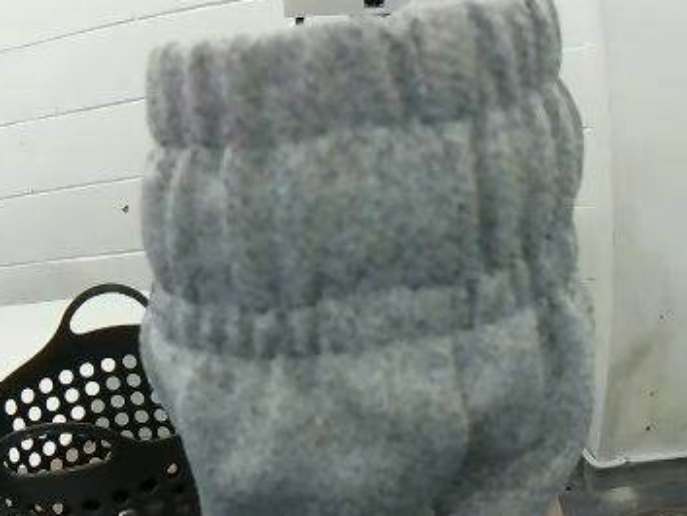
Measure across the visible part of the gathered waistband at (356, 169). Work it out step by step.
Physical span: about 3.4 cm
Endpoints: (330, 25), (388, 339)
Span in pixels = sqrt((388 - 330)^2 + (339 - 25)^2) = 319 px
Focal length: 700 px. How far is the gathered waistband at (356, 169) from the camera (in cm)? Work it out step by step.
Distance = focal length * physical span / span in pixels = 700 * 3.4 / 319 = 7.5 cm
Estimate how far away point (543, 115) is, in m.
0.071
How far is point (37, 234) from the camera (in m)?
1.799
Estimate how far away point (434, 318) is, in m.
0.075
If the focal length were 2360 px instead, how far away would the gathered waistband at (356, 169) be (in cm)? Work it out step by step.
Distance = focal length * physical span / span in pixels = 2360 * 3.4 / 319 = 25.2 cm
